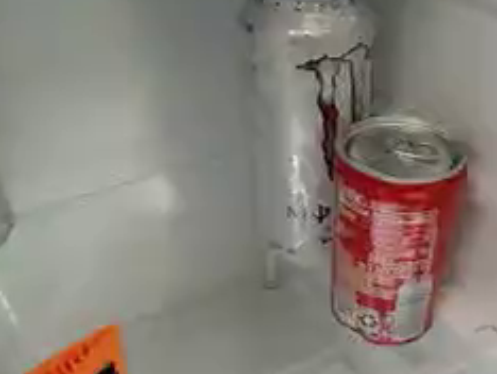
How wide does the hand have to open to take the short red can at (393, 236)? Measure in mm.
About 54 millimetres.
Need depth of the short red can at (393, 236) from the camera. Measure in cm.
Estimated at 21.1 centimetres.
